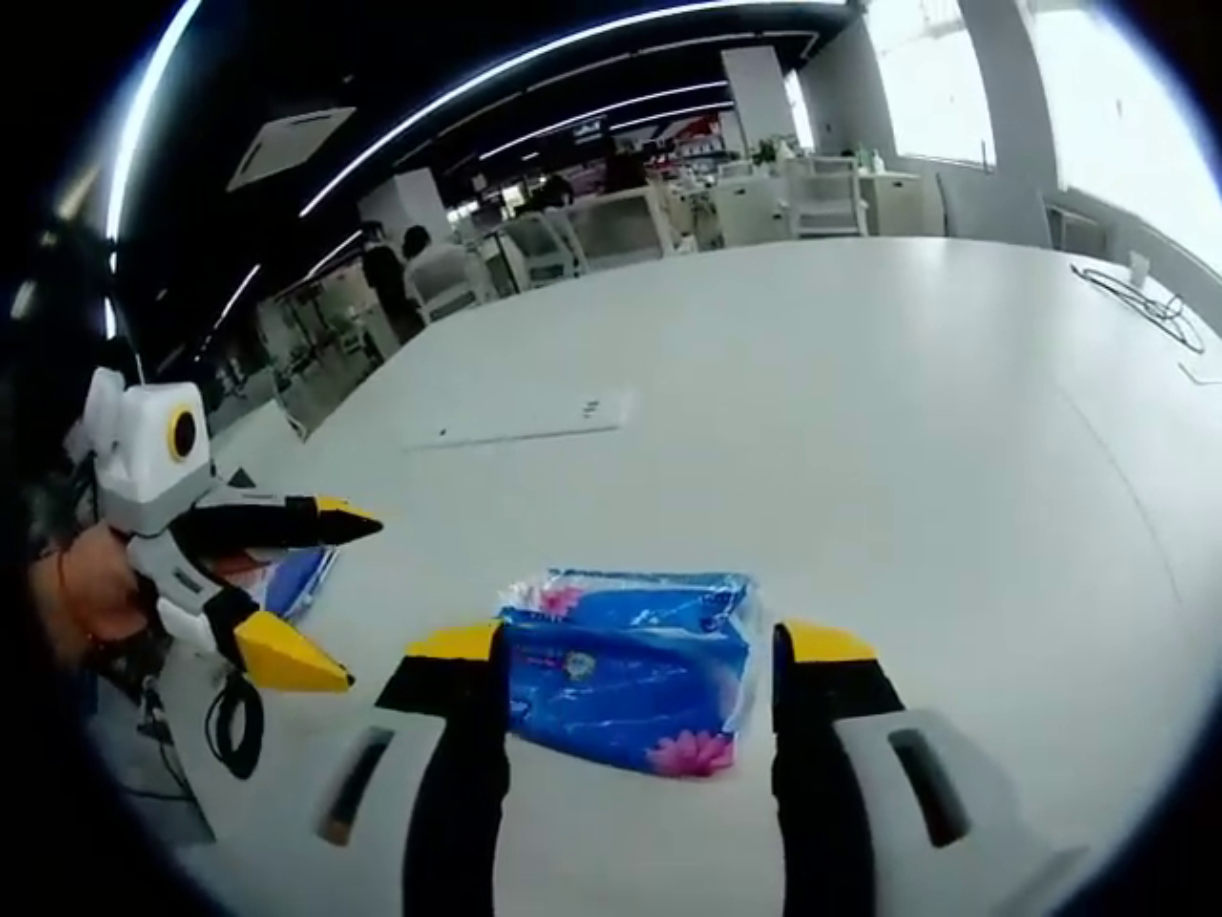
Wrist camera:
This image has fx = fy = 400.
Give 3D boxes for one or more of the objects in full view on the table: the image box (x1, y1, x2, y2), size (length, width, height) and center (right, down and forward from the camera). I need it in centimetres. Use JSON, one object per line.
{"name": "blue tissue packet", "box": [500, 569, 758, 778], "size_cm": [13.3, 10.6, 3.4], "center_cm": [-0.1, 9.7, 17.9]}

